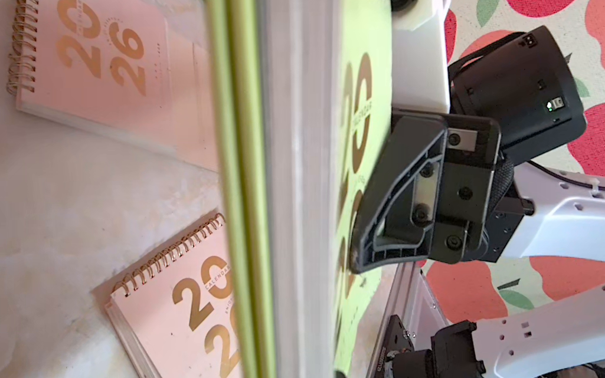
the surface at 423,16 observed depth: 5.8 inches.
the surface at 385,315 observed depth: 25.6 inches.
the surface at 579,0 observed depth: 23.3 inches.
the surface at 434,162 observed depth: 7.0 inches.
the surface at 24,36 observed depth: 11.1 inches.
